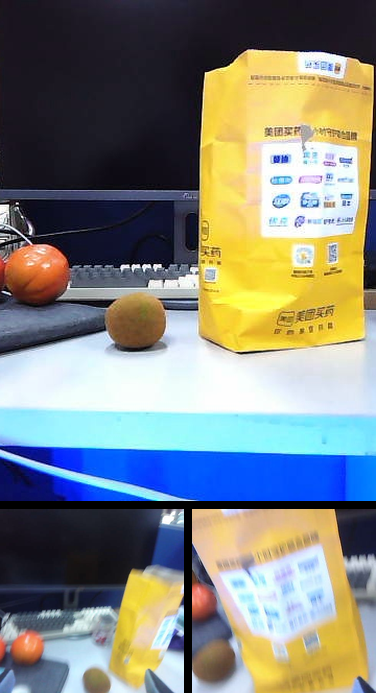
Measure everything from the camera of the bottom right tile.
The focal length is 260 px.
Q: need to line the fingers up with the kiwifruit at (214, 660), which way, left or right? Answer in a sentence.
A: Horizontally, the kiwifruit at (214, 660) is offset from the gripper to the left.
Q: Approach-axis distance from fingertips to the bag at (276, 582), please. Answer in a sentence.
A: The bag at (276, 582) lies ahead of the gripper tips, along the gripper axis, by 16.4 centimetres.
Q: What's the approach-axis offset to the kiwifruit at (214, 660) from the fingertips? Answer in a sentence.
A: Only counting the approach direction, the kiwifruit at (214, 660) is forward of the fingertip plane by 21.8 centimetres.
